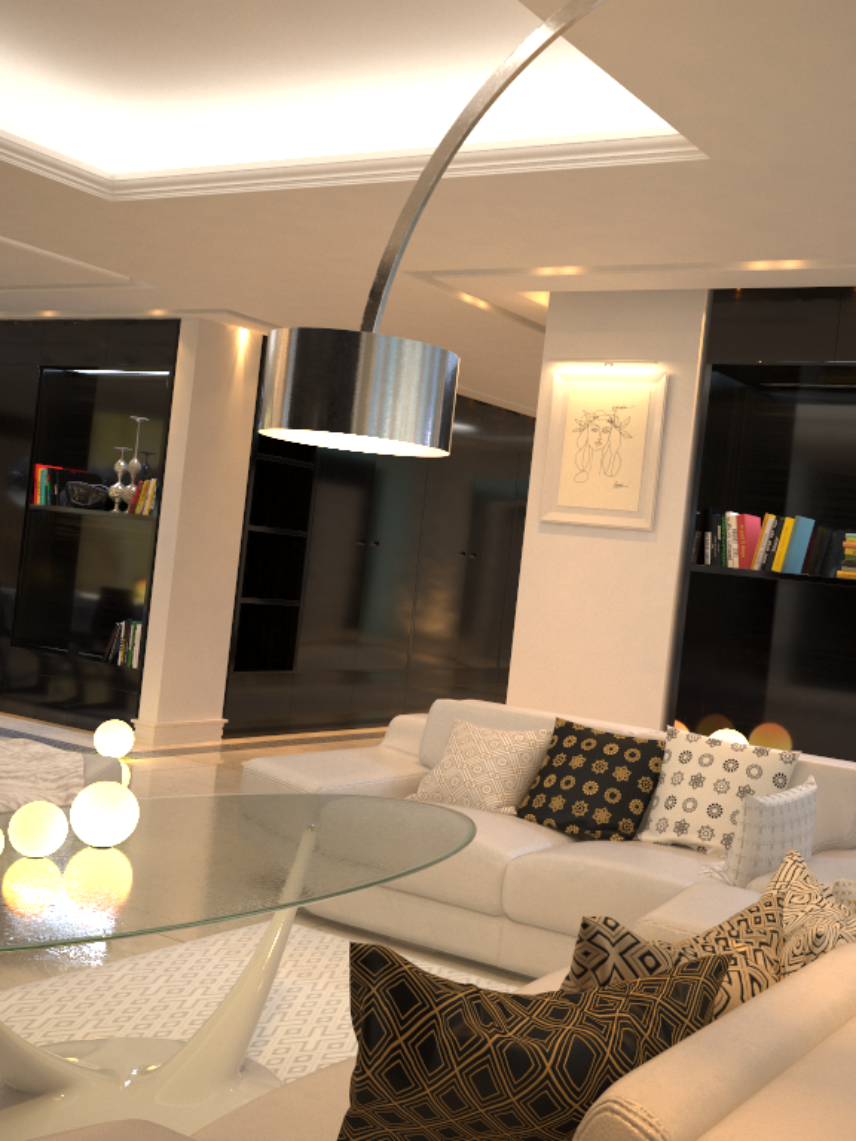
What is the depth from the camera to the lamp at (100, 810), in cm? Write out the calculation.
Edge pixels: (69, 815), (139, 814)
Physical size across the view ≈ 15.5 cm
Size in pixels = sqrt((139 - 69)^2 + (815 - 814)^2) = 70 px
Focal length ≈ 1320 px
Distance = focal length * physical size / size in pixels = 1320 * 15.5 / 70 = 292.3 cm
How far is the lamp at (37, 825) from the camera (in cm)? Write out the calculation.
Edge pixels: (7, 829), (68, 829)
Physical size across the view ≈ 12.9 cm
Size in pixels = 68 - 7 = 61 px
Distance = focal length * physical size / size in pixels = 1320 * 12.9 / 61 = 279.1 cm
